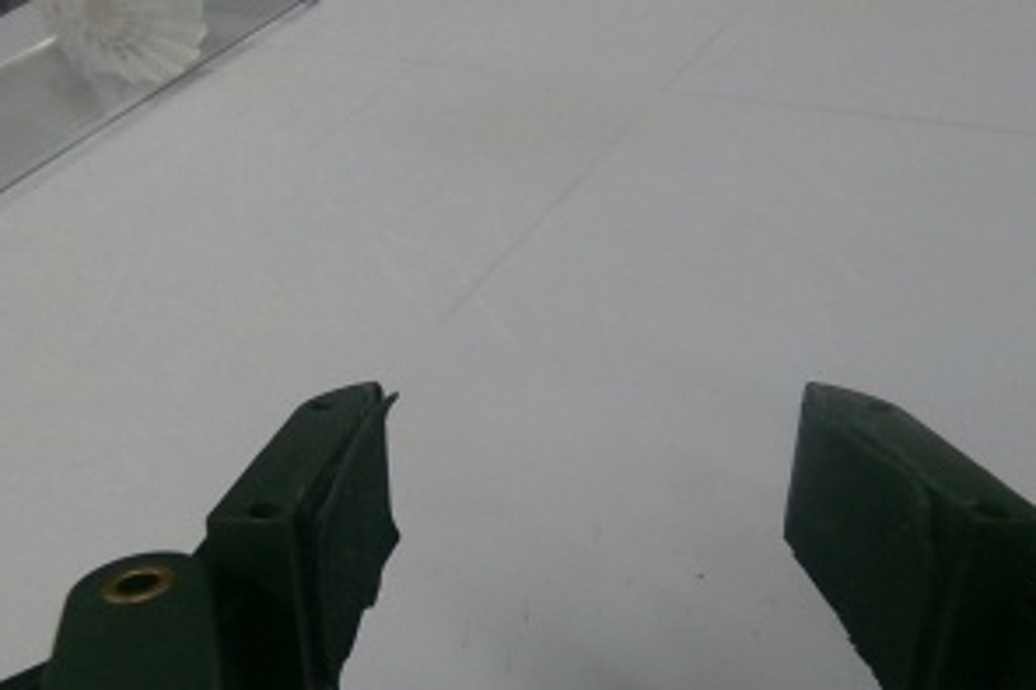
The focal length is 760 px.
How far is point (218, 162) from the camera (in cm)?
30.7
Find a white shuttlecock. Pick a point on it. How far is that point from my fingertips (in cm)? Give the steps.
Where the fingertips would meet: at (589, 478), depth ≈ 11.2 cm
White shuttlecock: at (127, 40), depth ≈ 37.6 cm
Forward = object depth - fingertip depth = 37.6 - 11.2 = 26.4 cm
Right of the fingertips ≈ -20.9 cm
Down from the fingertips ≈ -19.9 cm
Total distance = √(forward² + right² + down²) = √(26.4² + (-20.9)² + (-19.9)²) = 39.1 cm
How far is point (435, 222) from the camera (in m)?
0.248
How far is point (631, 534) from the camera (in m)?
0.157
